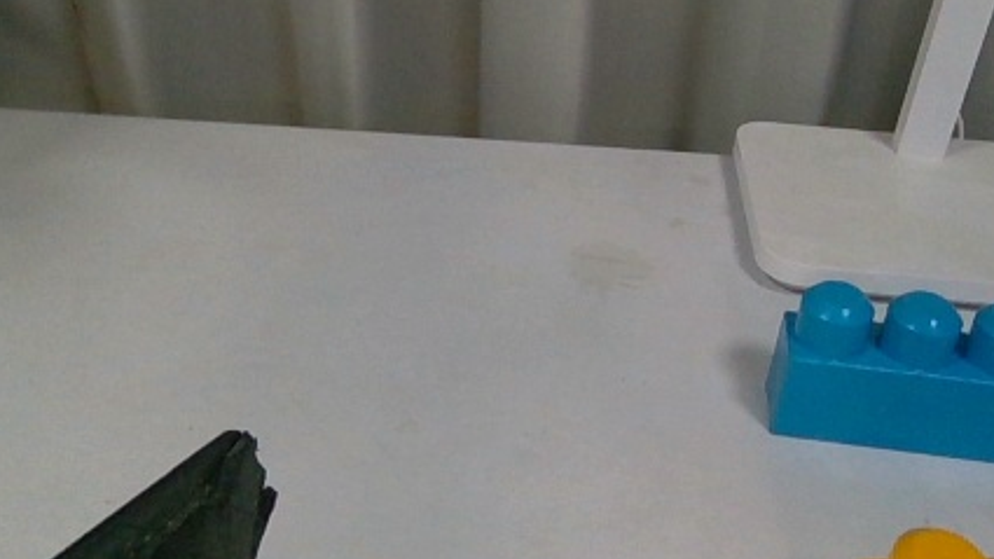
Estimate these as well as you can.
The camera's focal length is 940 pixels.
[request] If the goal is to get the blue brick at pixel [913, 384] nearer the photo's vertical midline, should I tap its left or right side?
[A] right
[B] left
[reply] [A] right
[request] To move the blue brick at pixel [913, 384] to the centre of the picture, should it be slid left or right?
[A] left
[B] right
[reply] [A] left
